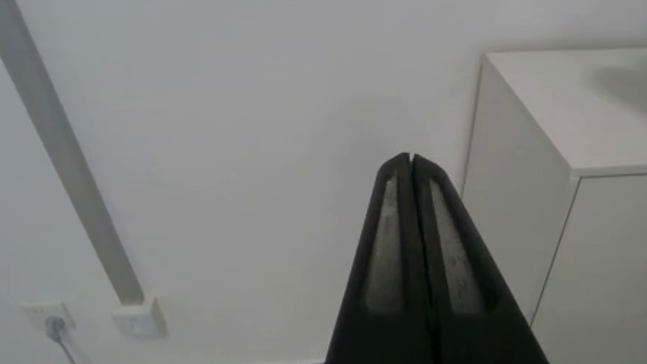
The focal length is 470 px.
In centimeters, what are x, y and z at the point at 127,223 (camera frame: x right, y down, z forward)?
(-26.3, 5.7, 67.0)

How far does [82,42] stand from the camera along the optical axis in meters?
0.52

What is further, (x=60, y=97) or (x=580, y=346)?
(x=60, y=97)

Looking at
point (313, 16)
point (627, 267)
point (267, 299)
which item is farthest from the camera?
point (267, 299)

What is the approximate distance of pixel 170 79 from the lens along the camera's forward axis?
54.5 centimetres

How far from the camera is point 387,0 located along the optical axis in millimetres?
494

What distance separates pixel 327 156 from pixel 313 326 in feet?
1.16

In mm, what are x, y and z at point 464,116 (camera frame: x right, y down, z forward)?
(177, -82, 574)

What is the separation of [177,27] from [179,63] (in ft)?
0.13

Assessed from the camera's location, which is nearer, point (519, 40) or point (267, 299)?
point (519, 40)

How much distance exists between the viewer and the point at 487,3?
1.622 ft

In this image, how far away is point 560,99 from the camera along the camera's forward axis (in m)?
0.41

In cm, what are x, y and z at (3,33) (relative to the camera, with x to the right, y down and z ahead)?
(-31.3, -14.7, 50.4)

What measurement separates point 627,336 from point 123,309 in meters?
0.69

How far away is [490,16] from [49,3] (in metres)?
0.45

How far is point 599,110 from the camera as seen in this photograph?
0.39 metres

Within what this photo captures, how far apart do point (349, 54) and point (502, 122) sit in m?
0.18

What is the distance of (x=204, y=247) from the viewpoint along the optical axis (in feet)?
2.29

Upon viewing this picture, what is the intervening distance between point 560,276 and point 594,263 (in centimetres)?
3.1

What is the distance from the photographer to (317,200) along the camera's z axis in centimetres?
65.0

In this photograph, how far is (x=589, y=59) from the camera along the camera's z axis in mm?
480

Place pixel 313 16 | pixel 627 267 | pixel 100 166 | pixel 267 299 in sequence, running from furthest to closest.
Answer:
pixel 267 299 > pixel 100 166 > pixel 313 16 > pixel 627 267

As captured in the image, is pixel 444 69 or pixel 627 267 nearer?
pixel 627 267
